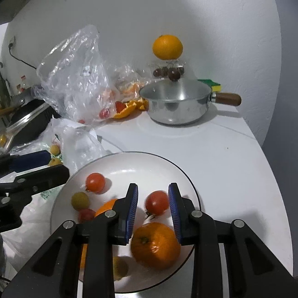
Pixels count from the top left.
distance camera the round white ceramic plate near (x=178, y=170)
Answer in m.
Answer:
0.163
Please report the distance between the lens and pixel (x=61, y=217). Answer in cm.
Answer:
14.1
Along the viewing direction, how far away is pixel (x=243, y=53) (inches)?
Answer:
14.5
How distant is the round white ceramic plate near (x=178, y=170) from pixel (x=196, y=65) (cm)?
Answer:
48.4
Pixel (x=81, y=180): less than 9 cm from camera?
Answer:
no
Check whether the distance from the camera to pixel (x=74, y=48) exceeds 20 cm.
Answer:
yes
